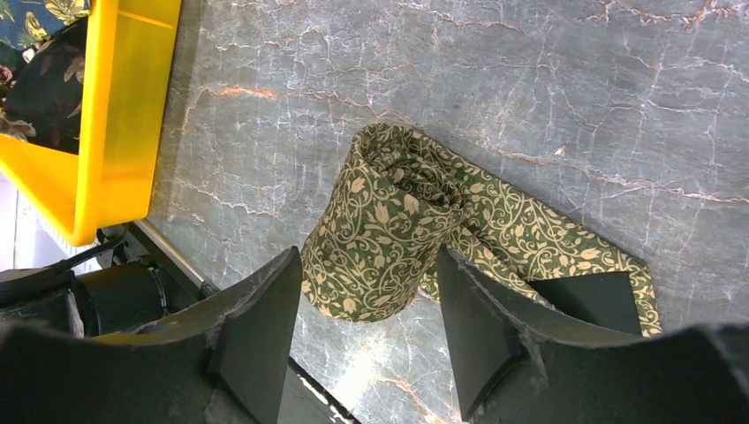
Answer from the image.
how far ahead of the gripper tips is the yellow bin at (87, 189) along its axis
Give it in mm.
110 millimeters.

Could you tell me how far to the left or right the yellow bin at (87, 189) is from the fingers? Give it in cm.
Left by 21.1 centimeters.

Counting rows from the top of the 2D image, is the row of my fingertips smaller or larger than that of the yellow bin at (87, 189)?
Larger.

